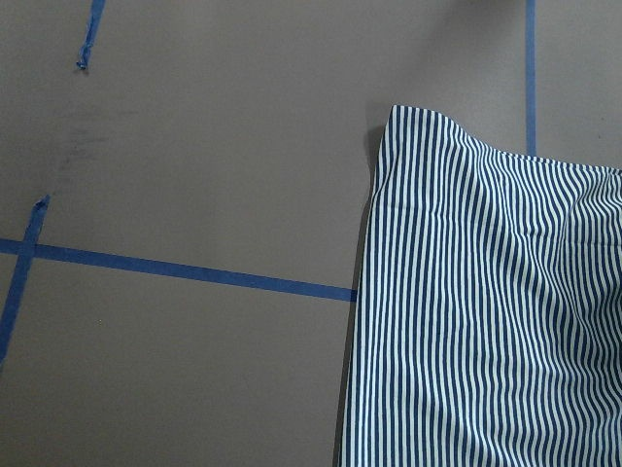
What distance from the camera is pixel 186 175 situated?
35.7cm

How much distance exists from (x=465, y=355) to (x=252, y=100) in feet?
0.89

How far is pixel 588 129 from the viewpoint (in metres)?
0.43

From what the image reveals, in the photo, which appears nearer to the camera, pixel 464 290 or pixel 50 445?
pixel 50 445

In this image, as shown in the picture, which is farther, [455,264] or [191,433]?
[455,264]

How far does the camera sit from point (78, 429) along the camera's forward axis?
304 millimetres

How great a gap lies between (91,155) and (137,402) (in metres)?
0.19

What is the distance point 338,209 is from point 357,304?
0.257ft

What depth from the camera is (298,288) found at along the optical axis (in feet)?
1.16

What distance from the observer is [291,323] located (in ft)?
1.13

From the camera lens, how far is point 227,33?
392 mm

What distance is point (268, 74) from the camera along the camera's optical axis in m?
0.39

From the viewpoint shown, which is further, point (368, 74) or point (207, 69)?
point (368, 74)

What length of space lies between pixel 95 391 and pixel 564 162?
43.4 centimetres

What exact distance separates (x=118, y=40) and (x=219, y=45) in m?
0.08

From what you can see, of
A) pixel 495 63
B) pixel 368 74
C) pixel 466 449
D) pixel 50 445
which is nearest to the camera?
pixel 50 445

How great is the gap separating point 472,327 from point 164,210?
0.851 ft

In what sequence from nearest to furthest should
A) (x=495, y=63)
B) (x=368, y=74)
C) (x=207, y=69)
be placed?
(x=207, y=69)
(x=368, y=74)
(x=495, y=63)

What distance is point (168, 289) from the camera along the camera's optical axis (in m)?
0.34

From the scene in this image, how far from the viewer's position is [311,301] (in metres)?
0.35

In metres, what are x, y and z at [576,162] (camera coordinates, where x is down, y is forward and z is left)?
(-0.068, 0.422, -0.248)

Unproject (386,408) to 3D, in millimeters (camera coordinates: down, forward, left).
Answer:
(129, 339, -56)

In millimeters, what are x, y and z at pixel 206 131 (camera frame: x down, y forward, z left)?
(-85, 368, 85)
